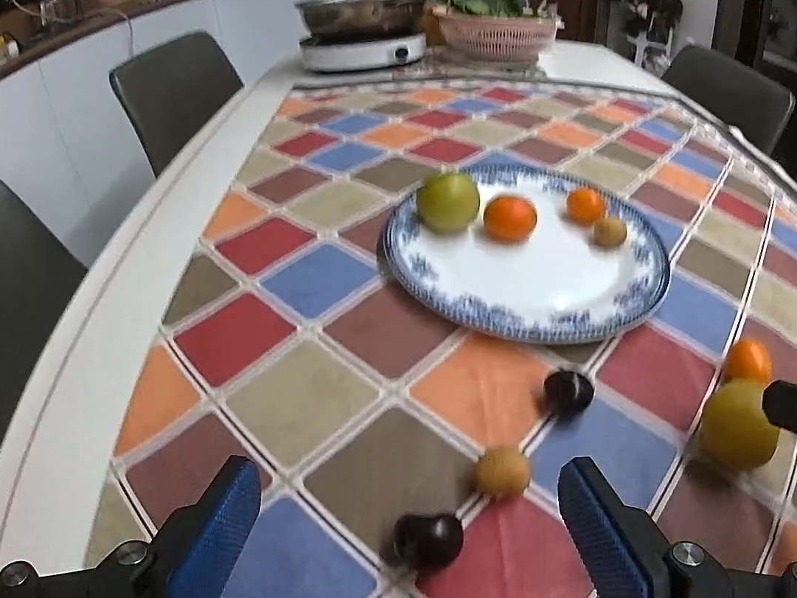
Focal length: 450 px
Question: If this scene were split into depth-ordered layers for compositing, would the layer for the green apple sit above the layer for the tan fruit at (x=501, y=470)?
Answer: No.

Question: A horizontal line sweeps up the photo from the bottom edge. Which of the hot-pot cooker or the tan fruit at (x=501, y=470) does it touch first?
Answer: The tan fruit.

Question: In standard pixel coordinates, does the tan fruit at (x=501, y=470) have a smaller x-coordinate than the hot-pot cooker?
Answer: No.

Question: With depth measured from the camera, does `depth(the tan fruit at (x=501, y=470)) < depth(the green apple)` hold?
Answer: Yes.

